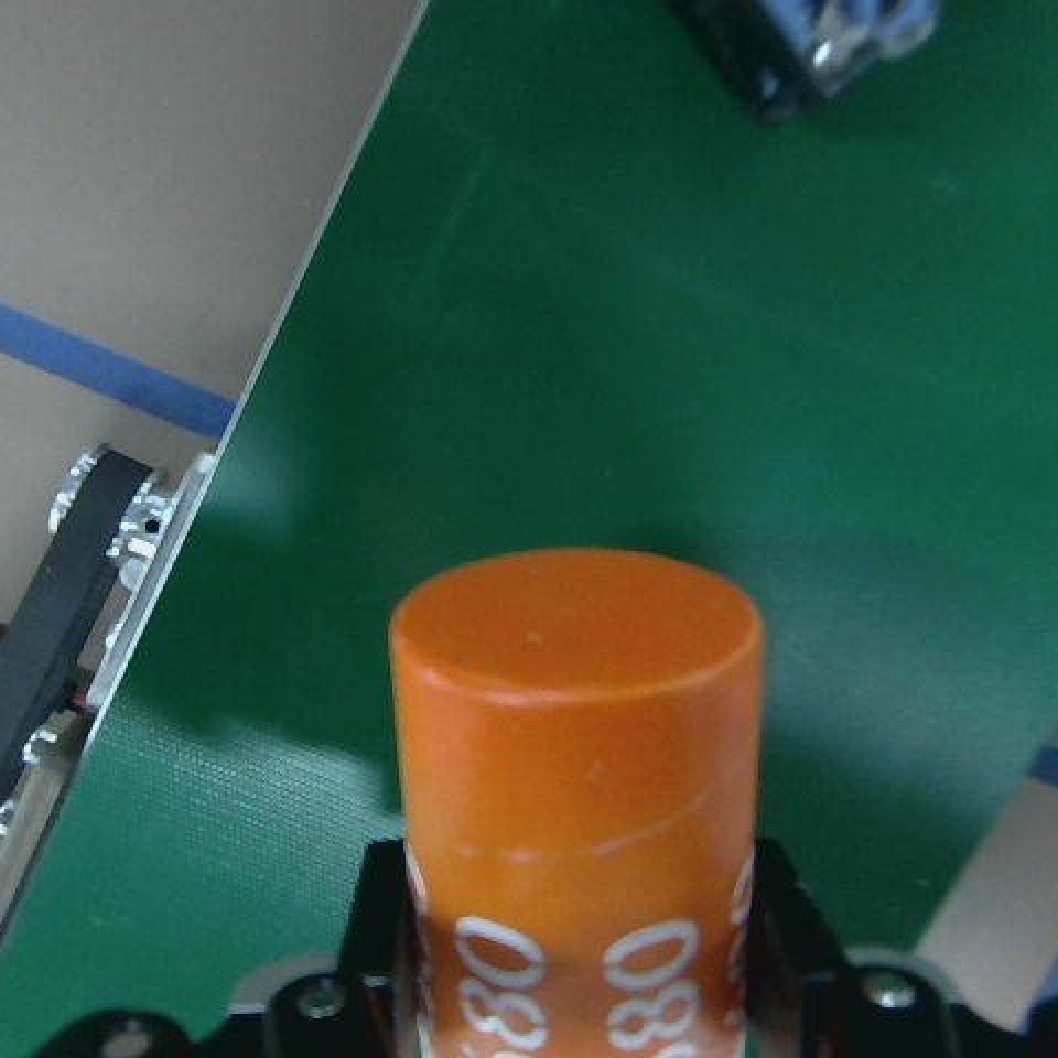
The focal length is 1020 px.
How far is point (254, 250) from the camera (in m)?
0.229
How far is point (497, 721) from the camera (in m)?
0.113
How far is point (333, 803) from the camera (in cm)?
17.7
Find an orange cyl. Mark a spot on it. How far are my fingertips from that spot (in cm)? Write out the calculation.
Where the fingertips would meet: at (570, 899), depth ≈ 16.0 cm
Orange cyl: at (580, 684), depth ≈ 11.2 cm
Ahead = object depth - fingertip depth = 11.2 - 16.0 = -4.8 cm
Right of the fingertips ≈ -0.3 cm
Down from the fingertips ≈ -4.1 cm
Total distance = √(ahead² + right² + down²) = √((-4.8)² + (-0.3)² + (-4.1)²) = 6.3 cm
